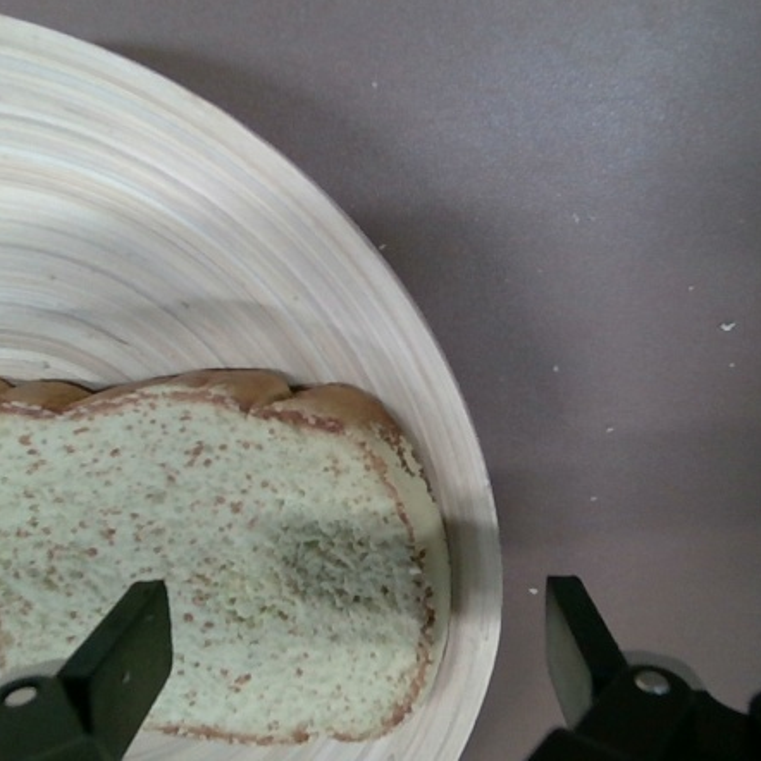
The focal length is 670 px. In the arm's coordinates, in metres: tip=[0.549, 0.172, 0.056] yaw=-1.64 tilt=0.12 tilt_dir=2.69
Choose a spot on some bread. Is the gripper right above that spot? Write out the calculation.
Bread: pixel (281, 507)
Where the gripper would land: (362, 565)
Error right in the picture ≈ -0.022 m
Error up in the picture ≈ 0.015 m
Picture right, in the arm's axes = (cos(yaw), sin(yaw)) = (cos(-1.64), sin(-1.64)) = (-0.069, -0.998)
Picture up, in the arm's axes = (-sin(yaw), cos(yaw)) = (0.998, -0.069)
Move = error right × picture right + error up × picture up = -0.022 × (-0.069, -0.998) + 0.015 × (0.998, -0.069) = (0.016, 0.021) m
Target = tip + move = (0.549, 0.172) + (0.016, 0.021) = (0.565, 0.193) m
Distance to move = √(0.016² + 0.021²) = 0.026 m
Lined up (within 0.02 m)? 0.026 ≥ 0.02, so no
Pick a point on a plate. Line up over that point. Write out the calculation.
Plate: pixel (59, 217)
Where the gripper would land: (362, 565)
Error right in the picture ≈ -0.084 m
Error up in the picture ≈ 0.090 m
Picture right, in the arm's axes = (cos(yaw), sin(yaw)) = (cos(-1.64), sin(-1.64)) = (-0.069, -0.998)
Picture up, in the arm's axes = (-sin(yaw), cos(yaw)) = (0.998, -0.069)
Move = error right × picture right + error up × picture up = -0.084 × (-0.069, -0.998) + 0.090 × (0.998, -0.069) = (0.096, 0.078) m
Target = tip + move = (0.549, 0.172) + (0.096, 0.078) = (0.645, 0.250) m
Distance to move = √(0.096² + 0.078²) = 0.124 m
Already lined up (within 0.02 m)? 0.124 ≥ 0.02, so no
